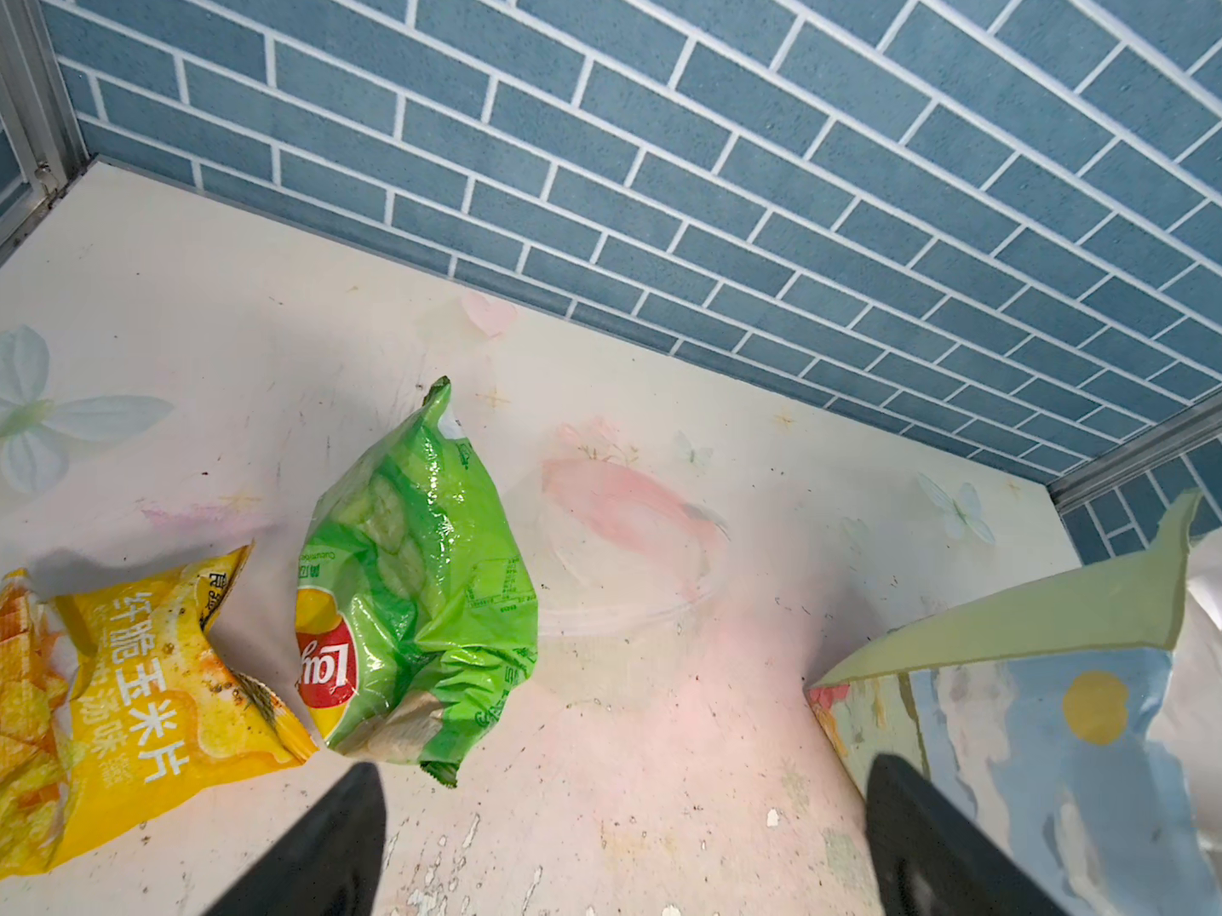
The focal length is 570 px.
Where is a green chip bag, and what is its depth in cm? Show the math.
Position in the image: (421, 586)
Edge pixels: (297, 575), (533, 585)
Size in the image = √((533 − 297)² + (585 − 575)²) = 236 px
Actual size ≈ 12.0 cm
Depth = focal length × actual size / size in the image = 570 × 12.0 / 236 = 29.0 cm
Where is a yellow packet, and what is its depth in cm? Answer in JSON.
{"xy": [111, 709], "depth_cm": 25.0}
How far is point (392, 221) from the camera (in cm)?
50.9
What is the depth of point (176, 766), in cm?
26.0
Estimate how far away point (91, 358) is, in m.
0.368
